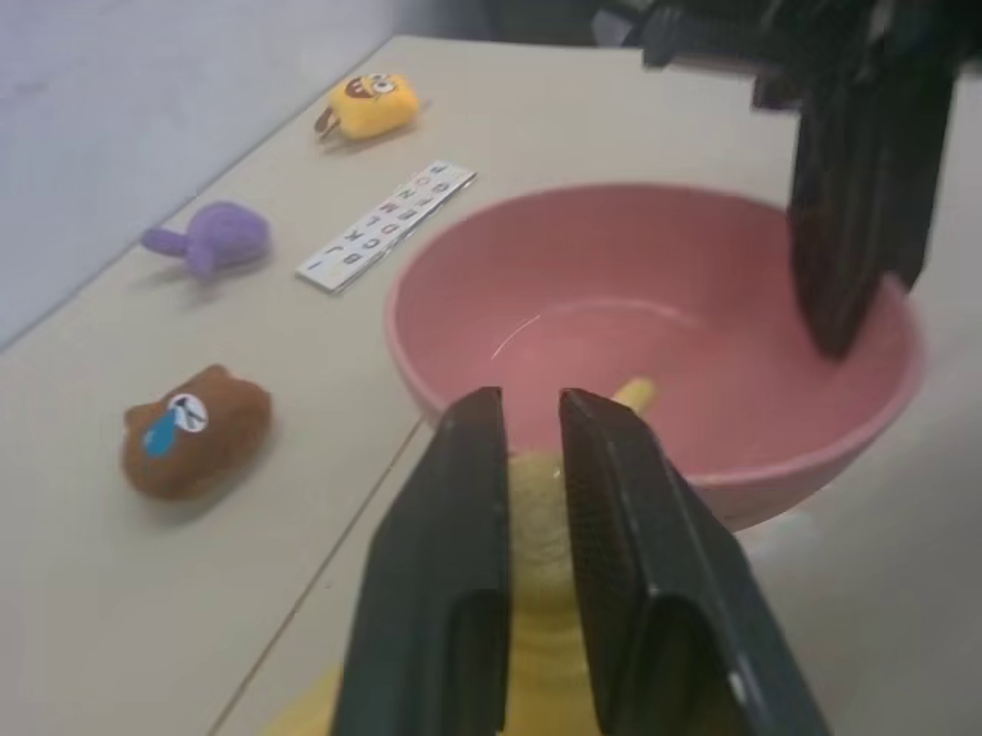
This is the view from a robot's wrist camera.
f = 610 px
1. nearer the camera? the brown toy seen at column 197, row 434 or the printed strip seen at column 387, row 226
brown toy
2. To grasp the brown toy seen at column 197, row 434, what opening width is needed in centimetres?
6.6
